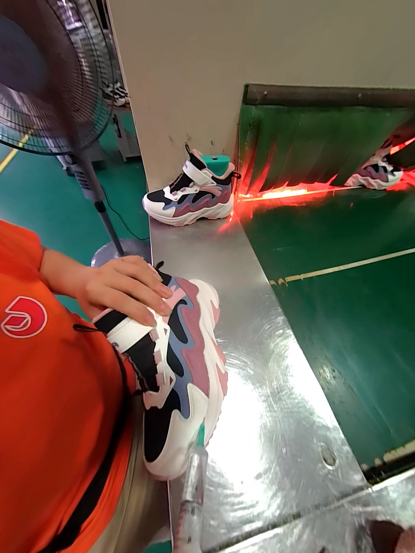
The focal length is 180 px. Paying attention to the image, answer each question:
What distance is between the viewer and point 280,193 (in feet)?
2.675

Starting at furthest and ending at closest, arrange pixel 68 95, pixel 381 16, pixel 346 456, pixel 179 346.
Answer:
pixel 68 95
pixel 381 16
pixel 346 456
pixel 179 346

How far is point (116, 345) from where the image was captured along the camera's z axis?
19.8cm

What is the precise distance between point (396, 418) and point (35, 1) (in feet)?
3.745

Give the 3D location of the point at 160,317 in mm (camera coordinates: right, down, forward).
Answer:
(-57, 49, 224)

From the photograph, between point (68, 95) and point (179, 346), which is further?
point (68, 95)

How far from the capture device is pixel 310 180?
590 mm

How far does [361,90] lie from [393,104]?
4.46 inches

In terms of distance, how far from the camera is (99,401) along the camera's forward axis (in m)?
0.275

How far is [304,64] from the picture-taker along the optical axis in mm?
322

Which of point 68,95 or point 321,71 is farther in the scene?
point 68,95

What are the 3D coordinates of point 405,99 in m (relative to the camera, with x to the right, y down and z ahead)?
(0.476, -0.426, 0.442)

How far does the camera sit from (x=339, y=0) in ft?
0.706

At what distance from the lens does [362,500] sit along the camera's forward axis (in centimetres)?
21.7

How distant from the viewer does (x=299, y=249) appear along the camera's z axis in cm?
72.6

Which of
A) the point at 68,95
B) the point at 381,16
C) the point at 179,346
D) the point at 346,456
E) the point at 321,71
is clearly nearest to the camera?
the point at 179,346

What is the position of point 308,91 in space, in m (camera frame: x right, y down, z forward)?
(0.217, -0.397, 0.395)

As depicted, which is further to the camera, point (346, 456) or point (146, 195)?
point (146, 195)

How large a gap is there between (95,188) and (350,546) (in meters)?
1.175

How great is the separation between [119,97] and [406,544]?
2620 millimetres

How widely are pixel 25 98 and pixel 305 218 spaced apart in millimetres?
955

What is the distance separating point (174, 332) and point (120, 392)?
0.818 feet

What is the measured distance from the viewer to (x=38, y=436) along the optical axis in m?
0.175
